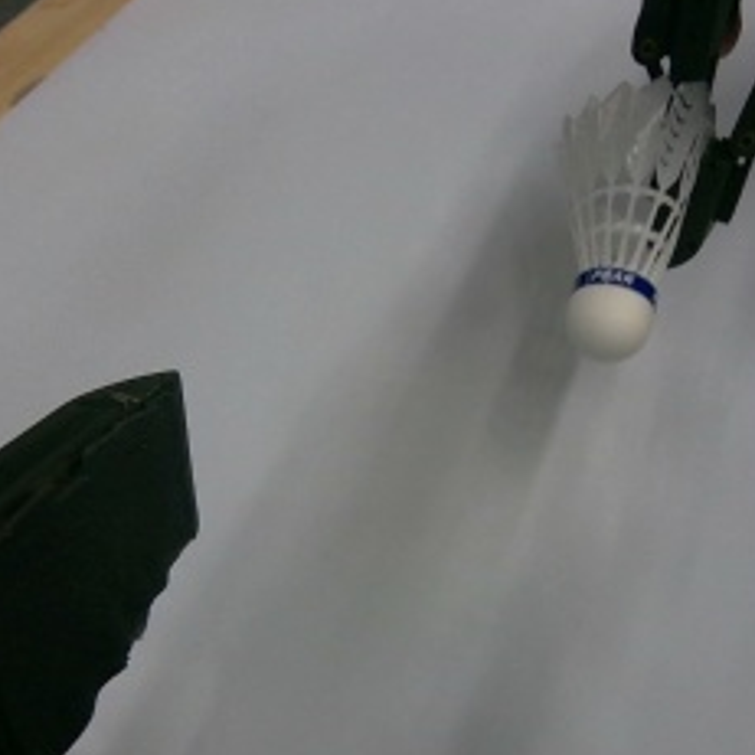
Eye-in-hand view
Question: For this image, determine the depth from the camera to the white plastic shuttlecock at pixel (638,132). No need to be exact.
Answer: 8 inches

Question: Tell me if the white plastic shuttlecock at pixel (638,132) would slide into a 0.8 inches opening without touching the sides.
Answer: no

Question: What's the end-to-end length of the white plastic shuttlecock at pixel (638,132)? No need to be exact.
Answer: 3 inches

